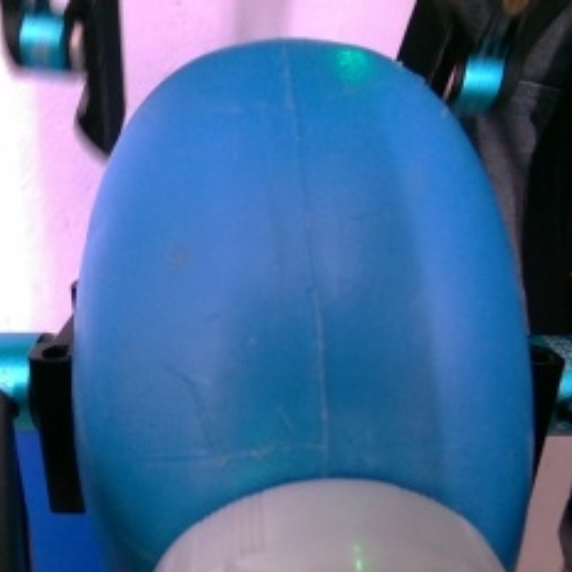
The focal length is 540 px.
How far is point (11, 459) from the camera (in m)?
0.07
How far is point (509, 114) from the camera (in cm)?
37.0
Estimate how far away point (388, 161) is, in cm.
7.5
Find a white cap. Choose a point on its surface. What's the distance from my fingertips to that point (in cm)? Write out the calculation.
Where the fingertips would meet: pixel (270, 331), depth ≈ 11.4 cm
White cap: pixel (324, 536), depth ≈ 5.5 cm
Ahead = object depth - fingertip depth = 5.5 - 11.4 = -5.9 cm
Right of the fingertips ≈ 0.1 cm
Down from the fingertips ≈ 1.7 cm
Distance = √(ahead² + right² + down²) = √((-5.9)² + 0.1² + 1.7²) = 6.1 cm
